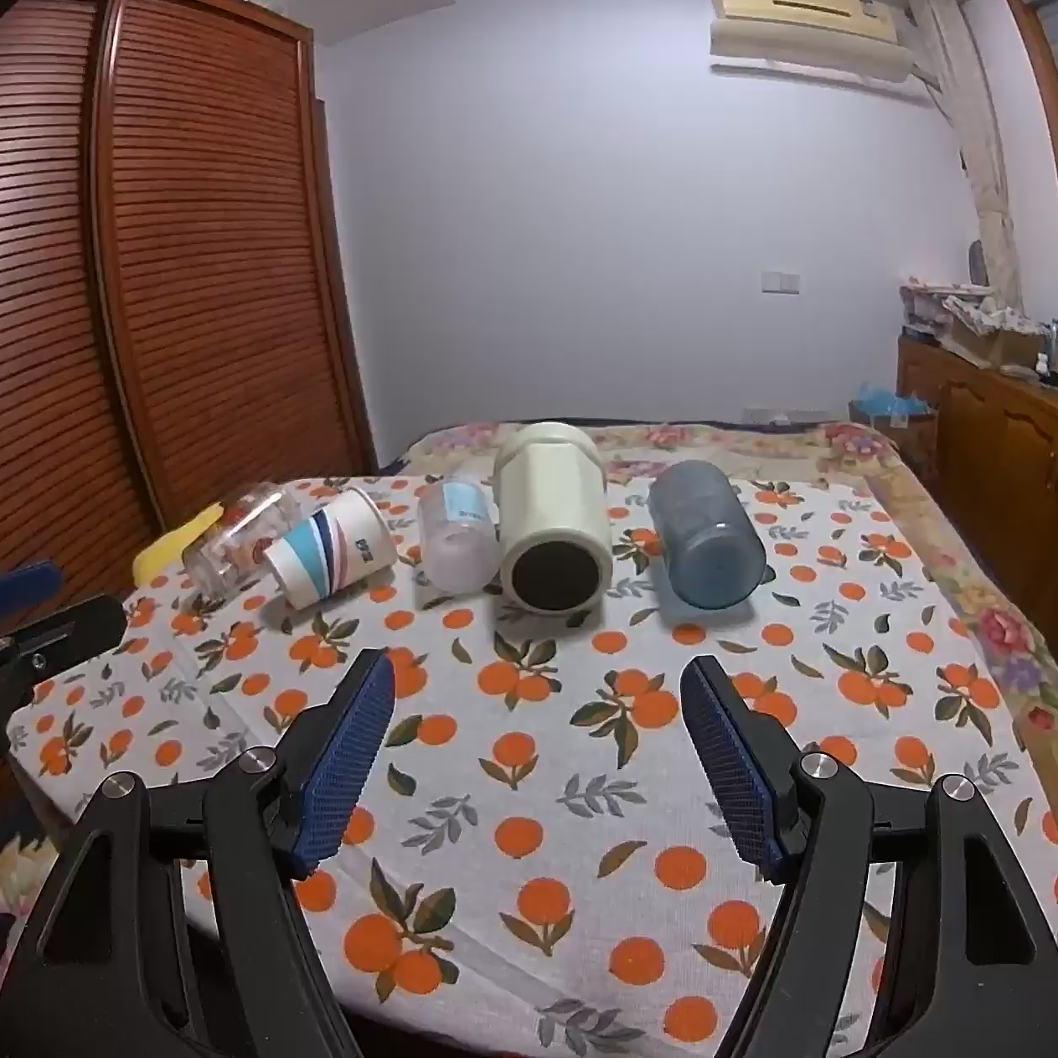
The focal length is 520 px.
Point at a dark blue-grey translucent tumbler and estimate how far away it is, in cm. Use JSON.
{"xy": [711, 545], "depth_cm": 29.4}
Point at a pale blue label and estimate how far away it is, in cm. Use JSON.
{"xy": [465, 503], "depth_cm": 36.6}
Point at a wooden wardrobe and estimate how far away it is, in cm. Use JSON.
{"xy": [116, 333], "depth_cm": 62.9}
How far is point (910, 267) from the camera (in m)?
1.633
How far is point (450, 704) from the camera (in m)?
0.266
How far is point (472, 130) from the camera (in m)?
1.780
